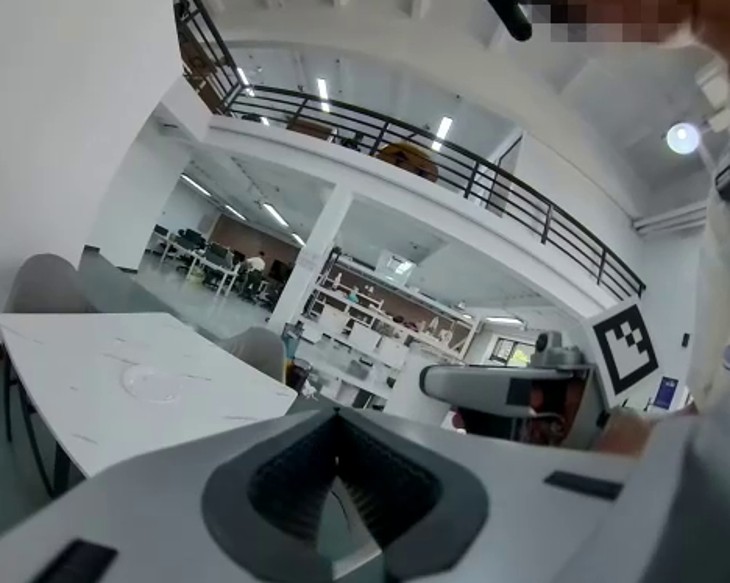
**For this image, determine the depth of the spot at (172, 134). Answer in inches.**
110.4 inches

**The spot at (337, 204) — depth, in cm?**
263.9 centimetres

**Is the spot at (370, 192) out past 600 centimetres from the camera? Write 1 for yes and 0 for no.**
0

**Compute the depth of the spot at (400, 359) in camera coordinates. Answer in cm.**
265.9 centimetres

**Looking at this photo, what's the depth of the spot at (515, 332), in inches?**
221.8 inches

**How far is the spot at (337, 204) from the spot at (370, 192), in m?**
0.412 metres

